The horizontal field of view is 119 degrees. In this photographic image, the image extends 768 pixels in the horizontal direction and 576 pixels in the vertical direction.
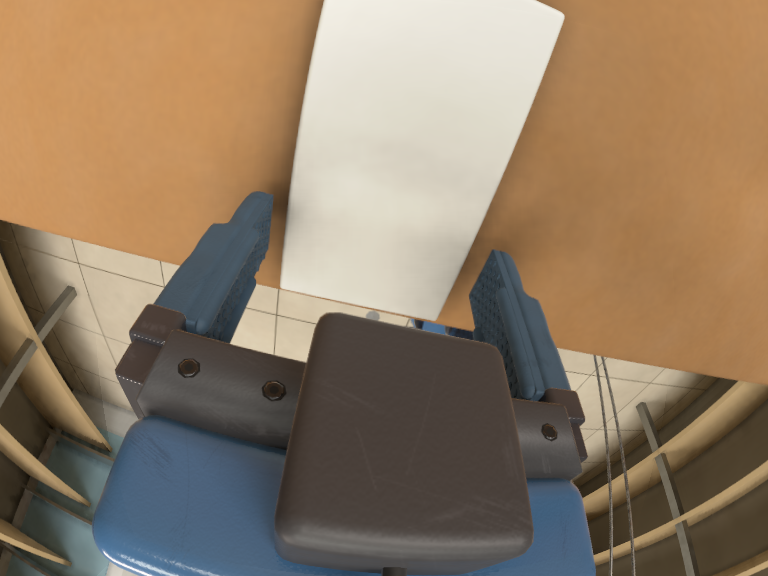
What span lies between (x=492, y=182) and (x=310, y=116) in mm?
73

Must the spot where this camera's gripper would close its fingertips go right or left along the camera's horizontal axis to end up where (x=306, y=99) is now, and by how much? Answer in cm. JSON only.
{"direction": "left", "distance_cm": 2.5}

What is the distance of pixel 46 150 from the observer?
0.135m

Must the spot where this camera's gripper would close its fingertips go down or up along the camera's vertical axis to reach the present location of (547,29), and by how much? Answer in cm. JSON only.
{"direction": "up", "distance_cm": 7.0}

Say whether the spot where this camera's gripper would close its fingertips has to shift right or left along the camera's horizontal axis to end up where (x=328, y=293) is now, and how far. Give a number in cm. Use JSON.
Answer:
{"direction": "left", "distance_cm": 2.4}

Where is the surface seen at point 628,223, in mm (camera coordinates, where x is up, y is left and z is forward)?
(33, -124, 157)

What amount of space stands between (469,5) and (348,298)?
0.443 feet

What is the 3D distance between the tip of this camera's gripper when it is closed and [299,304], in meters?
1.248

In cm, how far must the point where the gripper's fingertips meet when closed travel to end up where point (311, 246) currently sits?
2.9

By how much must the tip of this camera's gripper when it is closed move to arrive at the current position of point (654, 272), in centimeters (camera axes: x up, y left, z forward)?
(-0.8, -16.0, 1.8)

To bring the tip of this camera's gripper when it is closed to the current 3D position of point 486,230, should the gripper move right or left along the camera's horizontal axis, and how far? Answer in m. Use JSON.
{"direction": "right", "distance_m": 0.050}

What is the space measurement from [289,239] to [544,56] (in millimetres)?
125

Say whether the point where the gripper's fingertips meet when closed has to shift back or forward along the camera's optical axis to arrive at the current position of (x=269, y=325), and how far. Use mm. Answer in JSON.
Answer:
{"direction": "forward", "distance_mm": 1286}

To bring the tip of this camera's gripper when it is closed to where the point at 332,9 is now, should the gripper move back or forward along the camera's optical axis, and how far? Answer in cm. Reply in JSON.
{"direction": "back", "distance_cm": 6.1}

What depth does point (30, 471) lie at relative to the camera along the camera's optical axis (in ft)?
4.214

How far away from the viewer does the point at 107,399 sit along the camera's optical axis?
6.766 feet

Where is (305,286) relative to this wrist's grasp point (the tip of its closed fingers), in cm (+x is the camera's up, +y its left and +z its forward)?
(-1.7, 3.5, 1.5)

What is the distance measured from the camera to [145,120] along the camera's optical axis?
132 mm

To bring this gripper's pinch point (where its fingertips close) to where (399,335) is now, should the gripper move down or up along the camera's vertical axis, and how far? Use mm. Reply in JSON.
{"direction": "down", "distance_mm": 25}

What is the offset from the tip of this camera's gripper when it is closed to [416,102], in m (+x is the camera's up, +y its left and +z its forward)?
(0.047, -0.014, -0.040)
